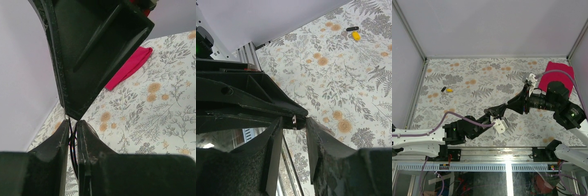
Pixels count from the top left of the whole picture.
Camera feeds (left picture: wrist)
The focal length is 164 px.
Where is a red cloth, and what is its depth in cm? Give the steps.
Pixel: (130, 67)
Endpoints: (110, 90), (148, 48)
Span in pixels = √((148 - 110)² + (90 - 48)²) = 57 px
True span ≈ 20.5 cm
Depth = focal length × true span / span in pixels = 164 × 20.5 / 57 = 59.0 cm
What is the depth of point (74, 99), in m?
0.111
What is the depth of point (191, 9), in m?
0.544
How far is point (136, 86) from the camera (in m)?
0.561
